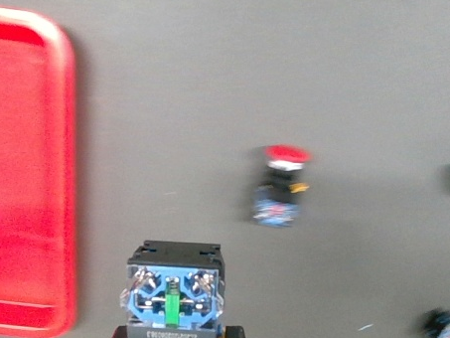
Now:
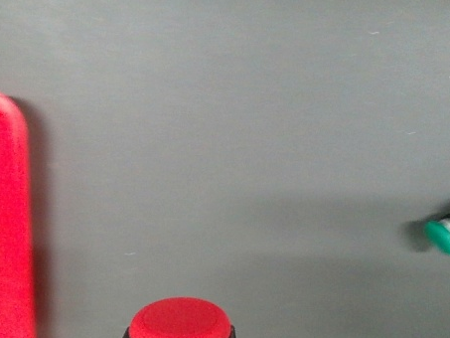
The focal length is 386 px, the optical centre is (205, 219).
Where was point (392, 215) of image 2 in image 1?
[432, 157]
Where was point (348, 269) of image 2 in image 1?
[384, 211]
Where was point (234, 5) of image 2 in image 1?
out of view
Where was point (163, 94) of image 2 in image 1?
[213, 25]
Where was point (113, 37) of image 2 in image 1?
out of view
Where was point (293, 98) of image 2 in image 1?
[345, 33]
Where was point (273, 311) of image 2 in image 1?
[309, 252]
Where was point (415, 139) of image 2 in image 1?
out of view
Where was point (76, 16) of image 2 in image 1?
out of view
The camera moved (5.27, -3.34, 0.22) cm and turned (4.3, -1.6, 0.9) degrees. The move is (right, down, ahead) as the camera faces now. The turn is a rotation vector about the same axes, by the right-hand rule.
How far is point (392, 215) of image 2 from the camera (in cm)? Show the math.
In image 1: (432, 157)
Lens distortion: small
Without the rotation = (432, 157) rotated by (-4.3, 1.6, -0.9) degrees = (444, 182)
Parallax in x = 444 - 392 = 52 px
Pixels from centre = 444 - 205 = 239 px
Depth = (focal length × move right - pixels from centre × move ahead) / parallax = (386 × 5.27 - 239 × 0.22) / 52 = (2034.22 - 52.58) / 52 = 1981.64 / 52 = 38.1 cm
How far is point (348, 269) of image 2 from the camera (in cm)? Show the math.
In image 1: (384, 211)
Lens distortion: small
Without the rotation = (384, 211) rotated by (-4.3, 1.6, -0.9) degrees = (398, 237)
Parallax in x = 398 - 348 = 50 px
Pixels from centre = 398 - 205 = 193 px
Depth = (focal length × move right - pixels from centre × move ahead) / parallax = (386 × 5.27 - 193 × 0.22) / 50 = (2034.22 - 42.46) / 50 = 1991.76 / 50 = 39.8 cm
